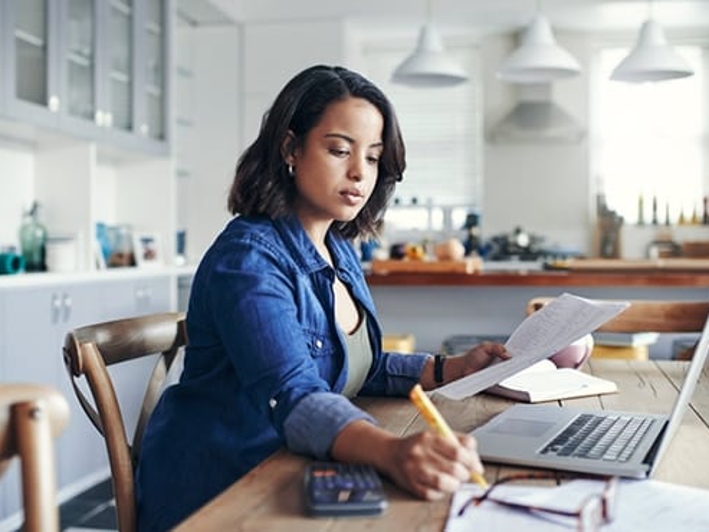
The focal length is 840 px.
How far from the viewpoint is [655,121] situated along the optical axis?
665 centimetres

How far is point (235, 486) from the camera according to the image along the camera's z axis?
0.85 m

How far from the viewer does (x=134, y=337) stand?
1472 millimetres

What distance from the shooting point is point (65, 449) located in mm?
3153

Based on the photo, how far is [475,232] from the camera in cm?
572

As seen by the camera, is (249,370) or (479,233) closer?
(249,370)

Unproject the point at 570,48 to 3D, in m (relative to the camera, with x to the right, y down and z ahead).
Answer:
(1.65, -1.67, 6.41)

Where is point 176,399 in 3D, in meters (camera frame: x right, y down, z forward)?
(-0.27, 0.20, 1.26)

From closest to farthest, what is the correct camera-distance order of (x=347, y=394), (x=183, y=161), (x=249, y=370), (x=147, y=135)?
(x=249, y=370), (x=347, y=394), (x=147, y=135), (x=183, y=161)

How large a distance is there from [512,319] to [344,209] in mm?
2244

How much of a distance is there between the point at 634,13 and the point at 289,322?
18.4 feet

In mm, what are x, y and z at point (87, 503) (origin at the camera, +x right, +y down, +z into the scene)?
(-994, 884, 3132)

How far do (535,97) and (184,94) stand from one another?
263 centimetres

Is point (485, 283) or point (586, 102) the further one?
point (586, 102)

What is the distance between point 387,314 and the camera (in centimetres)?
349

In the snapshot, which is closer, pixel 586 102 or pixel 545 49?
pixel 545 49

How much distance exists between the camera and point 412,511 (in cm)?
77

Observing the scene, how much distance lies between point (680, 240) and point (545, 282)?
3685 mm

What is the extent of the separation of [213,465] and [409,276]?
88.2 inches

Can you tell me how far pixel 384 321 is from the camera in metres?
3.50

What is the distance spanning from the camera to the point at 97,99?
11.8 ft

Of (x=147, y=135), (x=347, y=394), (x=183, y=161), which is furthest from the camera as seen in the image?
(x=183, y=161)

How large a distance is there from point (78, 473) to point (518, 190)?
13.9 feet
